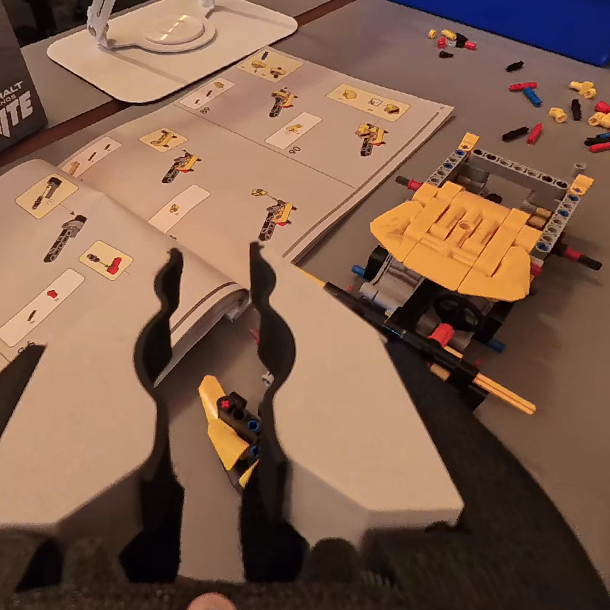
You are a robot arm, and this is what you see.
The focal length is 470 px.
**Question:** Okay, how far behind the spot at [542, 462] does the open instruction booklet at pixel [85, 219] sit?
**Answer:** 0.041 m

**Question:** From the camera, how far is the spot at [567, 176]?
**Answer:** 0.369 m

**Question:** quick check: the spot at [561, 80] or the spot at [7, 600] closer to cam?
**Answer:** The spot at [7, 600]

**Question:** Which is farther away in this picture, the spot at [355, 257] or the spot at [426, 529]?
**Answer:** The spot at [355, 257]

